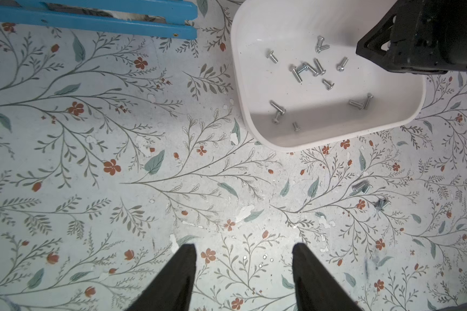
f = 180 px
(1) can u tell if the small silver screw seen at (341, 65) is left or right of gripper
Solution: The answer is right.
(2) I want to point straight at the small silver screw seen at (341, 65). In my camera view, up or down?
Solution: It's up.
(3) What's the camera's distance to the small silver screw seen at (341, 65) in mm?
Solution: Approximately 281 millimetres.
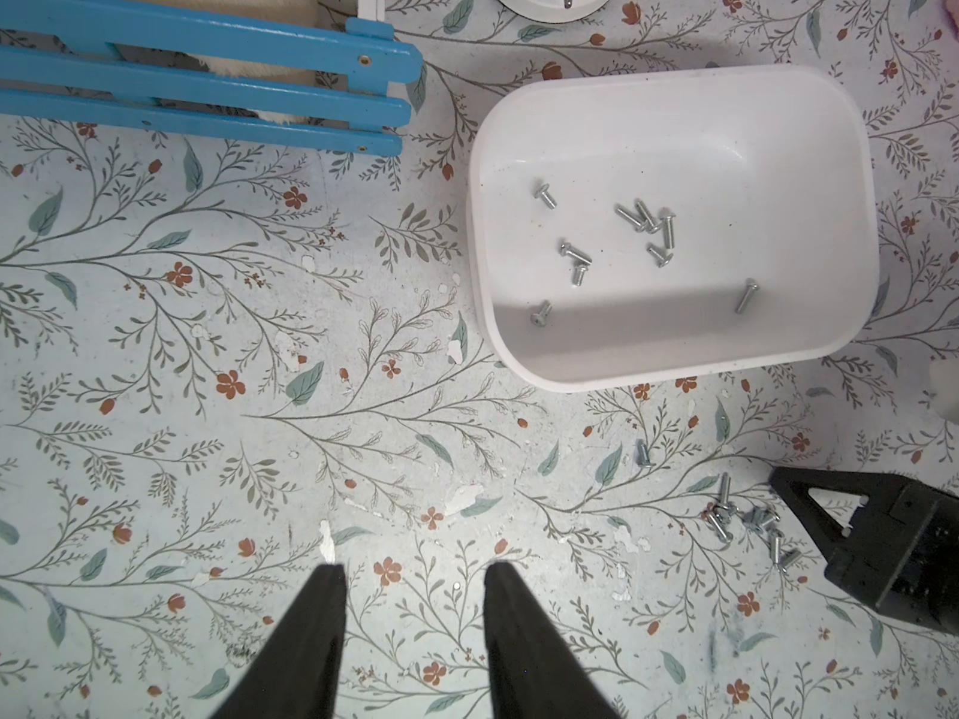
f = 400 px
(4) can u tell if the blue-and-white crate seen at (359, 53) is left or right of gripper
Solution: The answer is left.
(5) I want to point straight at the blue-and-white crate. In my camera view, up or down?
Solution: It's up.
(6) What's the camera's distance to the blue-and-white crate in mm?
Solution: Approximately 186 millimetres.
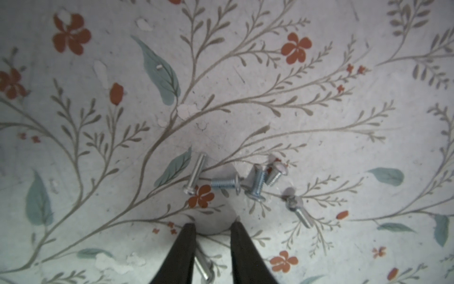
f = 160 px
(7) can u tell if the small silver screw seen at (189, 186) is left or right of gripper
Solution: The answer is left.
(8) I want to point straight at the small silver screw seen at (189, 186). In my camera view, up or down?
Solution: It's up.
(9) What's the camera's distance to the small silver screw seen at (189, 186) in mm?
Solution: Approximately 88 millimetres.
